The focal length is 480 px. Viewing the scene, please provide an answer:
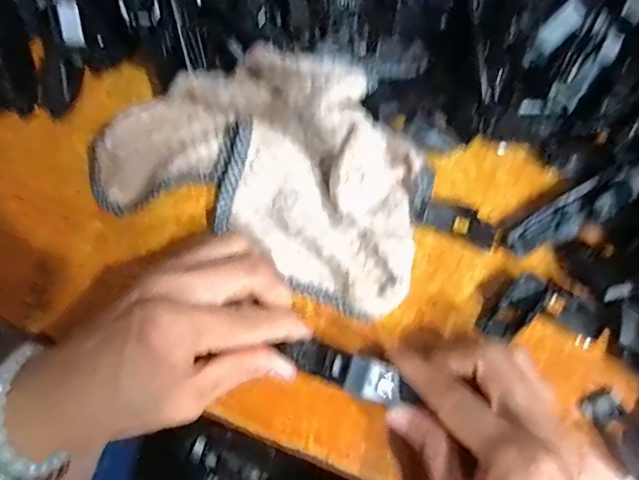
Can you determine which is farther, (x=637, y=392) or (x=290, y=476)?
(x=290, y=476)

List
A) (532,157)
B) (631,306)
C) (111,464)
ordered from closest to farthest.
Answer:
1. (631,306)
2. (532,157)
3. (111,464)

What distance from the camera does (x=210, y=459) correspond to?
710 millimetres

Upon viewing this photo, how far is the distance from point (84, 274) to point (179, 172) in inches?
3.05

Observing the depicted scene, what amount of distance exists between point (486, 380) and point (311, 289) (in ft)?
0.32

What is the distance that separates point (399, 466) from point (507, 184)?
164mm

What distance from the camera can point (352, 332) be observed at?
0.26 metres

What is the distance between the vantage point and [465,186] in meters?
0.28

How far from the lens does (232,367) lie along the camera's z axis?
0.732 ft

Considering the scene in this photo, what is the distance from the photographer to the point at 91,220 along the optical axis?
272 millimetres

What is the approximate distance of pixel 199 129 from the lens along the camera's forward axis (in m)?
0.26

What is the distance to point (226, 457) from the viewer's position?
0.71 m

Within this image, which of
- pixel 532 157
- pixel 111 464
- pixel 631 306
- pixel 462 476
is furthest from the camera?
pixel 111 464

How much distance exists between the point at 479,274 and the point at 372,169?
0.08 m

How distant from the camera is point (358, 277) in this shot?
0.808 ft

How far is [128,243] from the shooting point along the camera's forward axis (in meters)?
0.27

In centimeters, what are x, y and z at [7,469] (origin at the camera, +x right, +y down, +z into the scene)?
(-13.0, 9.6, 20.1)

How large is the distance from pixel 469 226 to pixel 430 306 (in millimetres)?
50

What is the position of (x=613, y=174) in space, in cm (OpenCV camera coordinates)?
(15.4, -3.4, 25.2)

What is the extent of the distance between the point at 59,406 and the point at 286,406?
104mm

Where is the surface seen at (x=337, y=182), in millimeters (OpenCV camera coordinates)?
(9, -29, 243)

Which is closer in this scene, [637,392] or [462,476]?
[462,476]
